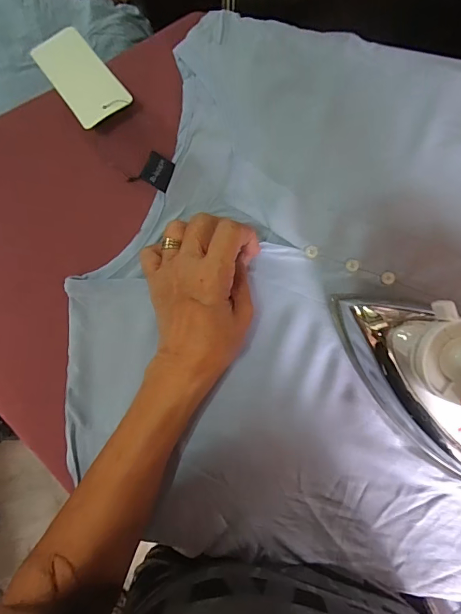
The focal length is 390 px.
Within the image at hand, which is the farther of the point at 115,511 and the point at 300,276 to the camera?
the point at 300,276

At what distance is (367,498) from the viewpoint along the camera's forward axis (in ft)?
1.124

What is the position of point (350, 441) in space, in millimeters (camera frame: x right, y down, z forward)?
(103, 116, 340)

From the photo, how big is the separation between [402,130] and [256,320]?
0.205m

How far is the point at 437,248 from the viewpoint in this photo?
337 mm

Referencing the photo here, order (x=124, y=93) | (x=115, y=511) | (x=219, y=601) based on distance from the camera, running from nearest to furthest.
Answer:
(x=219, y=601), (x=115, y=511), (x=124, y=93)

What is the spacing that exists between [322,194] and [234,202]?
7.4 cm

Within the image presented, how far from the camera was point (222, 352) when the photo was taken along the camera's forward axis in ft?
0.962

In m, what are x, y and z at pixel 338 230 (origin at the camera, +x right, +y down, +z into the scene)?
(0.091, -0.065, 0.333)

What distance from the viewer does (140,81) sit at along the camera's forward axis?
13.17 inches

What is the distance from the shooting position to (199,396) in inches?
11.61

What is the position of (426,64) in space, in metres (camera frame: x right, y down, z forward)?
(0.169, -0.208, 0.339)

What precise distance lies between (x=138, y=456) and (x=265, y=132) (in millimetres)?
277

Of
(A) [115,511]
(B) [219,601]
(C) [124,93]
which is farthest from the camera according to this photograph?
(C) [124,93]

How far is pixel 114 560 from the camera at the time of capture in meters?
0.289

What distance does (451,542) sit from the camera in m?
0.343

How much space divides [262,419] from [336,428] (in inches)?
2.53

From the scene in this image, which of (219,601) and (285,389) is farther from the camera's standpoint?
(285,389)

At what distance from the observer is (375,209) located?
1.087 ft

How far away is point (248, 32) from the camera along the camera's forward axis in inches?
13.05

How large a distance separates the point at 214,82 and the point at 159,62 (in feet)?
0.165

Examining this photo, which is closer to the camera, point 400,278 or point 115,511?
point 115,511

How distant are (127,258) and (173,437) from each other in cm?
15.6
